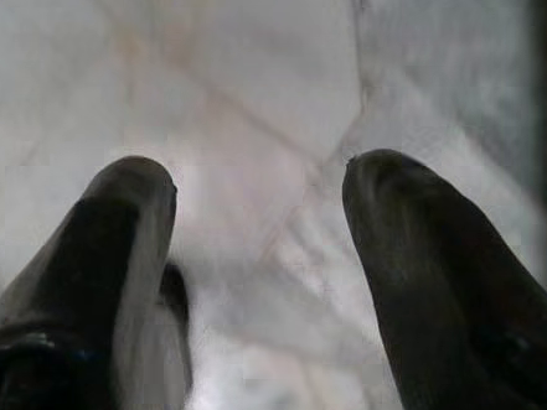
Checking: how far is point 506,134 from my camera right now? 69.0 centimeters
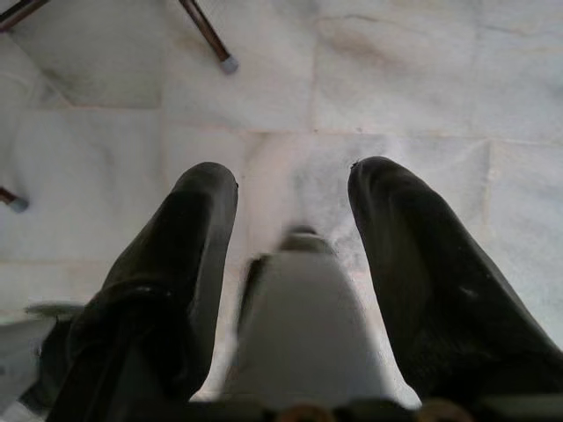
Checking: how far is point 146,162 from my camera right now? 65.0 centimeters
